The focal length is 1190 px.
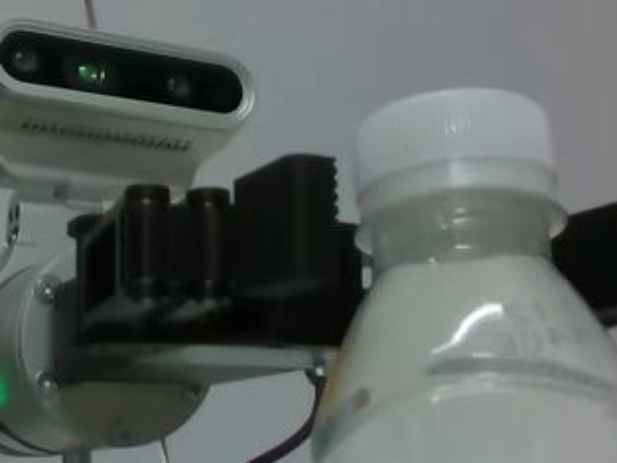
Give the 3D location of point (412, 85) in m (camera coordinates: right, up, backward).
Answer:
(0.066, 0.094, -0.777)

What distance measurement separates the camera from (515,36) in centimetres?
79.0

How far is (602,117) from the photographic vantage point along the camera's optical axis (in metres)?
0.809

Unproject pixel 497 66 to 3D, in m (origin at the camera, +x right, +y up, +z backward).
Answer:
(0.121, 0.107, -0.789)

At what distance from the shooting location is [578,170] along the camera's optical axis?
810mm

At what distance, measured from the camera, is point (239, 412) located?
0.774 metres

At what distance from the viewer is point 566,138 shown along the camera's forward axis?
807mm

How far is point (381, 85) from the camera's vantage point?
0.772m

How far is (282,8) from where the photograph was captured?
75.4cm

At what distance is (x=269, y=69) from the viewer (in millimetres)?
755

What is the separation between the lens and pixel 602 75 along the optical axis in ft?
2.644
